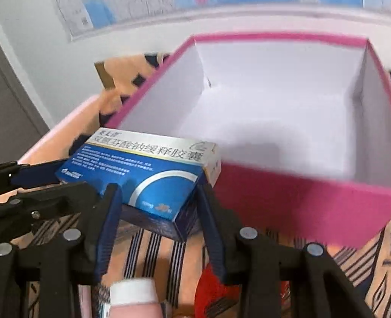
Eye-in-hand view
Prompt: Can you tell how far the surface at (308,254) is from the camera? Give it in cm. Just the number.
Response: 7.2

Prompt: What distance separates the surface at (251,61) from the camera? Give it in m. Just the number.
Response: 0.346

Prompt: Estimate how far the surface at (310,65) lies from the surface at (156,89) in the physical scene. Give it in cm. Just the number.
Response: 23.5

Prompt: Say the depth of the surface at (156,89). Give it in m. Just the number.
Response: 0.306

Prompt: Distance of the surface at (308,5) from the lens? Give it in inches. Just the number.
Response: 10.5

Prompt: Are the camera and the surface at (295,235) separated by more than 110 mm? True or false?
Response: True

